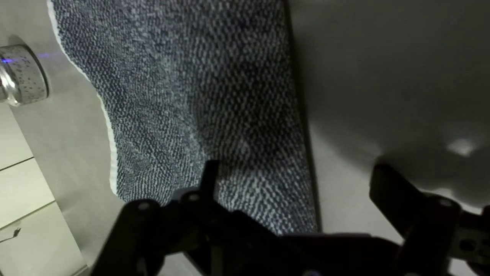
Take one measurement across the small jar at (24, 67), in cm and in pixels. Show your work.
Real span: about 8.3 cm
Opposite edges: (24, 44), (24, 104)
Span in pixels = 104 - 44 = 60 px
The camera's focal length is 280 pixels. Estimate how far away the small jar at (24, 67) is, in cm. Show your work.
Depth = focal length * real span / span in pixels = 280 * 8.3 / 60 = 38.7 cm
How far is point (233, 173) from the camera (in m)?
0.18
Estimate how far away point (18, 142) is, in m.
1.67
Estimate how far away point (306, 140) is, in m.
0.18
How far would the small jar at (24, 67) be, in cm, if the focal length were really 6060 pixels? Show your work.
Depth = focal length * real span / span in pixels = 6060 * 8.3 / 60 = 838.3 cm
